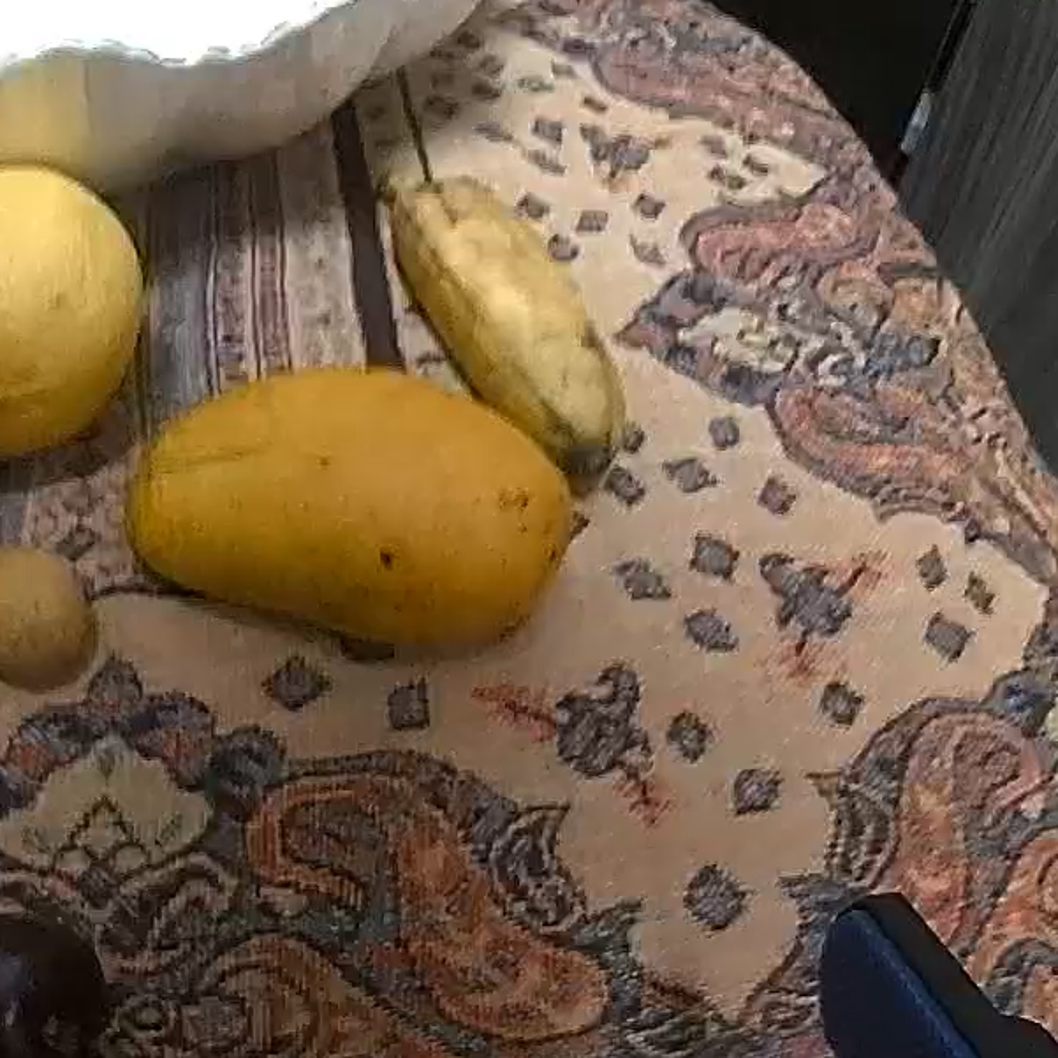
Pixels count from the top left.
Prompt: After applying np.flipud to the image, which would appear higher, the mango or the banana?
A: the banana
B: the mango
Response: B

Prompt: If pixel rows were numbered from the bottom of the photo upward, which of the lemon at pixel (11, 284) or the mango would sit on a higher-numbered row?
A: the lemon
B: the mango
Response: A

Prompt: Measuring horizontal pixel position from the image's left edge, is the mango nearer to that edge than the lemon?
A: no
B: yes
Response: A

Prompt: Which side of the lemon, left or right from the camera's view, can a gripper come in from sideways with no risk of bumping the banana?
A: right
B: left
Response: B

